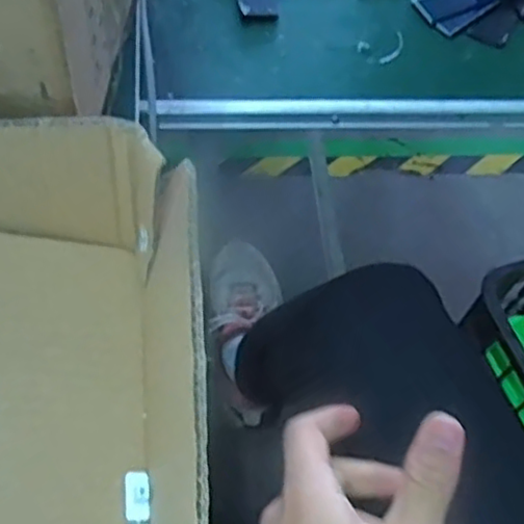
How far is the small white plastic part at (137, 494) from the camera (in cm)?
29.5
